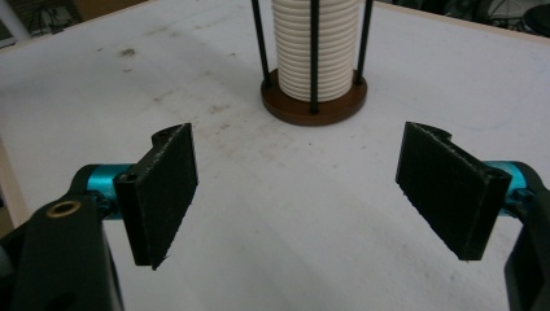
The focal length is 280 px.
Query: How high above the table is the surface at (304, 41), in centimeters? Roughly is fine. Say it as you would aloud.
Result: Seven centimetres
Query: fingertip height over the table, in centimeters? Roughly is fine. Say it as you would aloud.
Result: Eight centimetres
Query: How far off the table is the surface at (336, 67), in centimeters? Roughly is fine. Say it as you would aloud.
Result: Four centimetres
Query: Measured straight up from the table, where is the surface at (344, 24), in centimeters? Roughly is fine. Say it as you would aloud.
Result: Eight centimetres
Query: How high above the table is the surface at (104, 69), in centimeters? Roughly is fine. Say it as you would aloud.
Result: Zero centimetres
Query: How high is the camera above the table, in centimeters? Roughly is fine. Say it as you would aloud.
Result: Seventeen centimetres
